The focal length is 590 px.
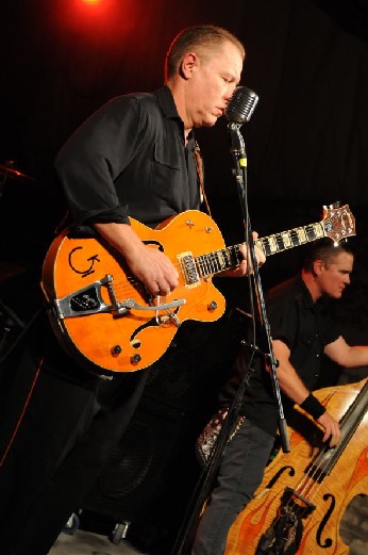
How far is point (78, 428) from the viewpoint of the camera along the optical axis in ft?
7.53

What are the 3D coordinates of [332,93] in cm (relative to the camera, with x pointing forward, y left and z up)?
(657, -165, 205)

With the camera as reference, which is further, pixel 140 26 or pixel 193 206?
pixel 140 26

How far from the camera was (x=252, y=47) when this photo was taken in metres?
6.29

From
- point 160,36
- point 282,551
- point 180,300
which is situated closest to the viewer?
point 180,300

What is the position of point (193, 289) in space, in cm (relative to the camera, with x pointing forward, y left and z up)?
(257, -4, -5)

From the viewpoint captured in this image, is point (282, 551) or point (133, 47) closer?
point (282, 551)

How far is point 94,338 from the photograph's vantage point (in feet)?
7.10

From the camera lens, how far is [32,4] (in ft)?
19.9

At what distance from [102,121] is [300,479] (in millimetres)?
2820

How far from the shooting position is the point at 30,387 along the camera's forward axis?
86.4 inches

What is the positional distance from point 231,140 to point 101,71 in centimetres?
439

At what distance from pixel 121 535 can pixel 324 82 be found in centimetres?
504

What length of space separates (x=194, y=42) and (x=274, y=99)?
14.0 ft

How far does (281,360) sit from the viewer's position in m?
4.07

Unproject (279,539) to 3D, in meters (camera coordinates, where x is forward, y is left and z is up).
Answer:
(3.81, -0.61, -1.68)

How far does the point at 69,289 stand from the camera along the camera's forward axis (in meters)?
2.12

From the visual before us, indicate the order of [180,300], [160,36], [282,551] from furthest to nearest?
[160,36] → [282,551] → [180,300]

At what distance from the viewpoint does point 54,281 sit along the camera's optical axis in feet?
6.88

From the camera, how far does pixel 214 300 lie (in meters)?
2.65

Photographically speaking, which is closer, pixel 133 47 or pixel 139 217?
pixel 139 217

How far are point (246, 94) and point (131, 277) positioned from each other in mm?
872

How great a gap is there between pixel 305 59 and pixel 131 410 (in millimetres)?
5291
